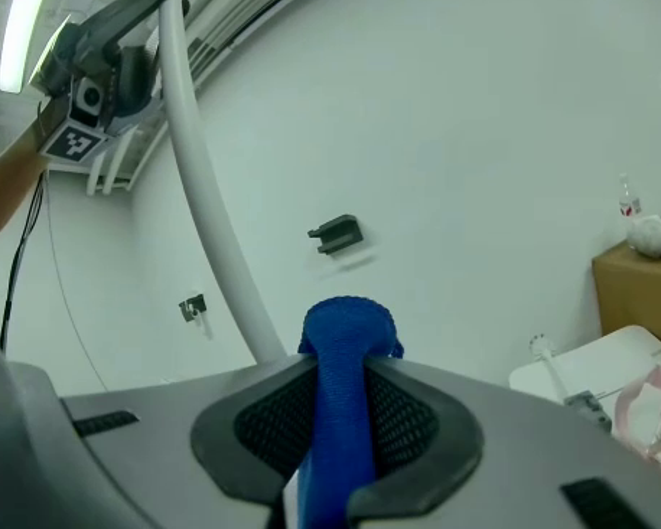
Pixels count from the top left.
Query: Relative to the camera, is the blue cloth nearer than the point at (158, 235)? Return a boolean.
Result: True
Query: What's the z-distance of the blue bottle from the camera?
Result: No blue bottle visible
Query: Does the point at (305, 175) lie farther from the camera than the point at (218, 67)? Return a boolean.
Result: False
